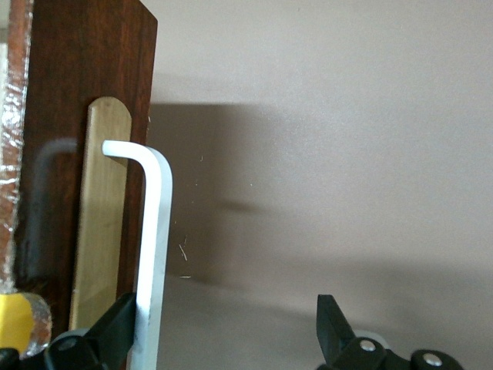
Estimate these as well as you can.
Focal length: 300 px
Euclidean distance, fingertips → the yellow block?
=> Approx. 9.6 cm.
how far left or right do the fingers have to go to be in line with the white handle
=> Left 3.3 cm.
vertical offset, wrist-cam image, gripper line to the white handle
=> Up 7.5 cm.
